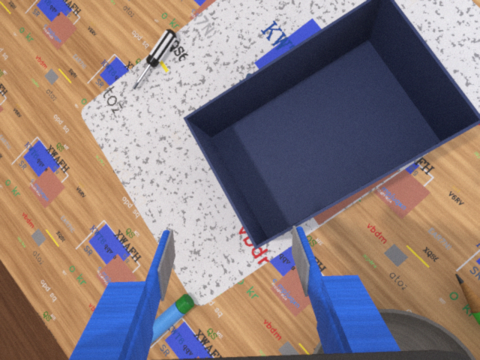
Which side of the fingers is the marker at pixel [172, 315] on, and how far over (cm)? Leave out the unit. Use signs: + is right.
-6.7
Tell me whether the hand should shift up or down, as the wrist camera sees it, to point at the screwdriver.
up
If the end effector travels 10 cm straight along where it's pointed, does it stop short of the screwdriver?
yes
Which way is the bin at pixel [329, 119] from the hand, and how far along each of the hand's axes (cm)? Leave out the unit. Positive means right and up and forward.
10.8, 2.4, 20.7
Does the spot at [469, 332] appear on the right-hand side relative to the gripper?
yes
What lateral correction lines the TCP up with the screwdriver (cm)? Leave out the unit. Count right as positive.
-8.6
